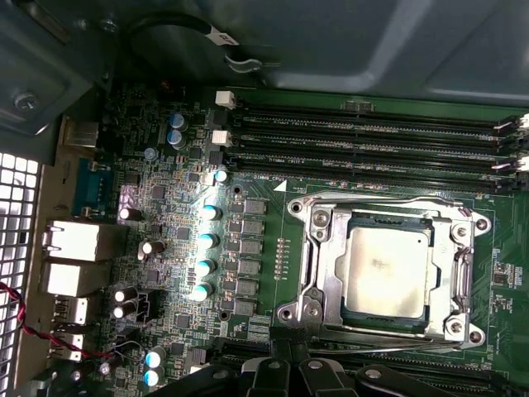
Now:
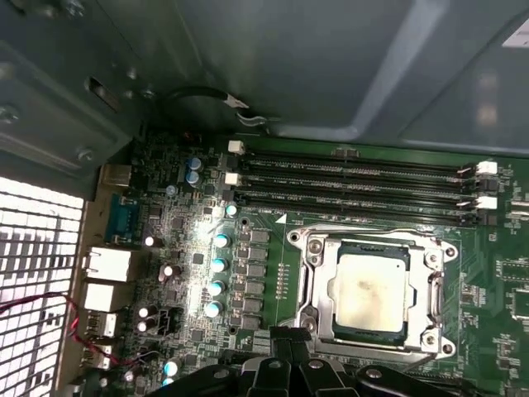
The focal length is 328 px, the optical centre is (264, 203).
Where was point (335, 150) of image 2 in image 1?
[345, 103]
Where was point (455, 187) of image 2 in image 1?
[491, 146]
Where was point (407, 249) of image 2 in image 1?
[430, 221]
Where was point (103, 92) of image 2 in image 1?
[37, 10]
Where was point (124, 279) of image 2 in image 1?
[92, 258]
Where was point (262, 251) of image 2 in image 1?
[258, 225]
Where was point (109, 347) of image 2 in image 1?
[80, 336]
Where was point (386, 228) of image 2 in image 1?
[405, 196]
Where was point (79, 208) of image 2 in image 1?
[33, 174]
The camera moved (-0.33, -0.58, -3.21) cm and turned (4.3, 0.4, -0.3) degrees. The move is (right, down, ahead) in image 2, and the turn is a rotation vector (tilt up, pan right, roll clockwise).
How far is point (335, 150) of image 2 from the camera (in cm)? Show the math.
In image 1: (345, 103)
Lens distortion: small
Without the rotation = (345, 103) rotated by (-4.3, -0.4, 0.3) degrees = (341, 130)
Shift in y = 130 − 150 = -20 px
Pixels from centre = 130 − 203 = -73 px
Depth = (focal length × move down − pixels from centre × move ahead) ÷ shift = (328 × (-0.58) − (-73) × (-3.21)) ÷ (-20) = (-190.24 − 234.33) ÷ (-20) = -424.57 ÷ (-20) = 21.2 cm
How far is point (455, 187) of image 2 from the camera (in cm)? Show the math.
In image 1: (491, 146)
Lens distortion: small
Without the rotation = (491, 146) rotated by (-4.3, -0.4, 0.3) degrees = (486, 172)
Shift in x = 486 − 455 = 31 px
Pixels from centre = 486 − 264 = 222 px
Depth = (focal length × move right − pixels from centre × move ahead) ÷ shift = (328 × (-0.33) − 222 × (-3.21)) ÷ 31 = (-108.24 − (-712.62)) ÷ 31 = 604.38 ÷ 31 = 19.5 cm
